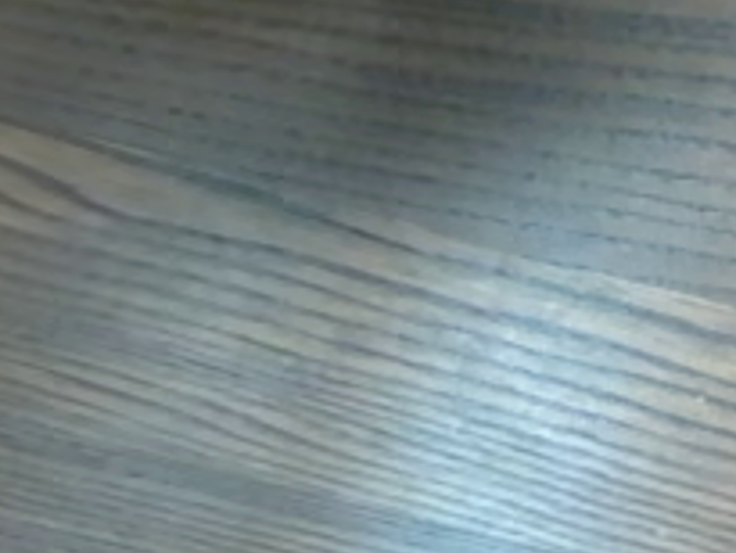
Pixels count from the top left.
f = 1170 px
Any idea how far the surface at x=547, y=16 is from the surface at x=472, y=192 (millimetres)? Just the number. 39
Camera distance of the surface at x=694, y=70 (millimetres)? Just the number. 206
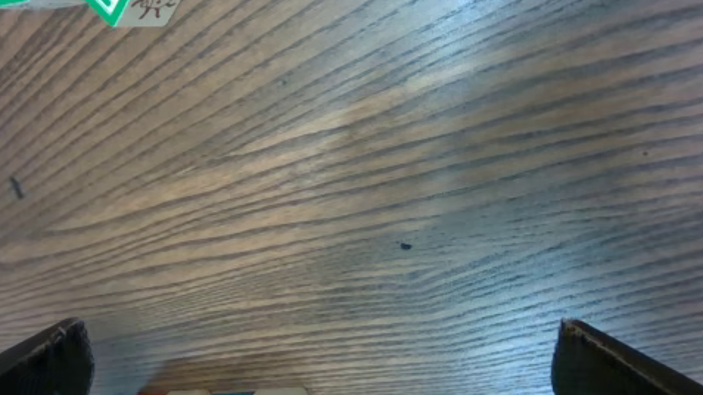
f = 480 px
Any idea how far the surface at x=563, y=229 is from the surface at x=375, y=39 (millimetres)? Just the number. 96
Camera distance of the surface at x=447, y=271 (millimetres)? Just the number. 194
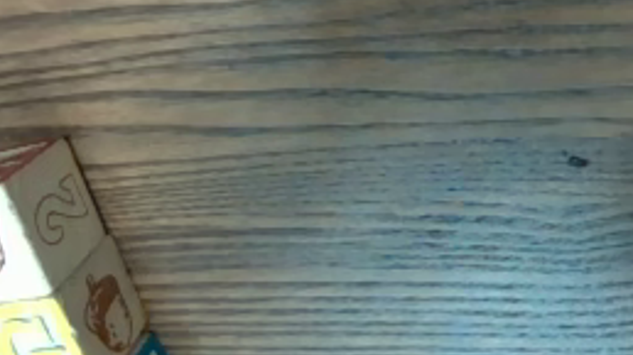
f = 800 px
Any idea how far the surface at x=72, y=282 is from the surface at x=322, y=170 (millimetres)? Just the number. 68
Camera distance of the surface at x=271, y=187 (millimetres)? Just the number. 207
